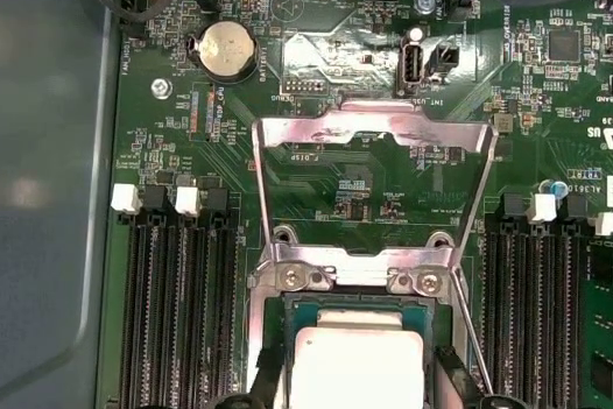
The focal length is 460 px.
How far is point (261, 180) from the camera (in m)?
0.17
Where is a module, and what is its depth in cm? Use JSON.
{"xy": [610, 322], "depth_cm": 14.2}
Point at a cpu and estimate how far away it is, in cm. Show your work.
Position in the image: (353, 385)
Edge pixels: (291, 387), (423, 387)
Size in the image = 423 - 291 = 132 px
Physical size ≈ 4.2 cm
Depth = focal length * physical size / size in the image = 460 * 4.2 / 132 = 14.6 cm
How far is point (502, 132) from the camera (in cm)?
16.5
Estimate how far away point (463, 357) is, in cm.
15.9
